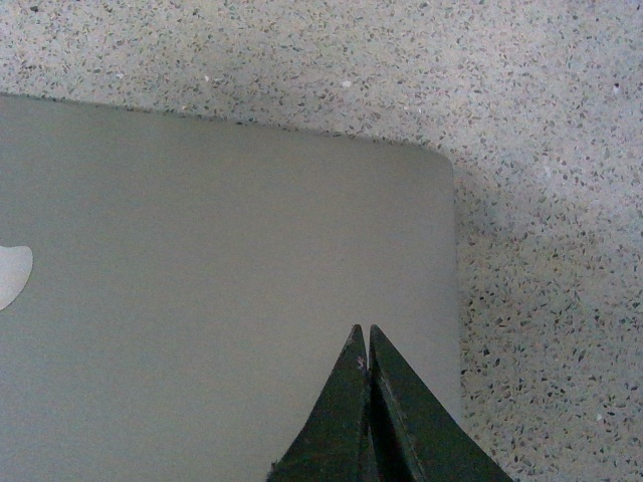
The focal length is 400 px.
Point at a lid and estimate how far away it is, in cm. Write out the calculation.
Position in the image: (222, 261)
Edges: (25, 288), (456, 288)
Size in the image = 456 - 25 = 431 px
Actual size ≈ 19.3 cm
Distance from the camera = focal length · actual size / size in the image = 400 · 19.3 / 431 = 17.9 cm
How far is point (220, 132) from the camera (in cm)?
19.4
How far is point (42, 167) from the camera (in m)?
0.20
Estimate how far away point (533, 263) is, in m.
0.18
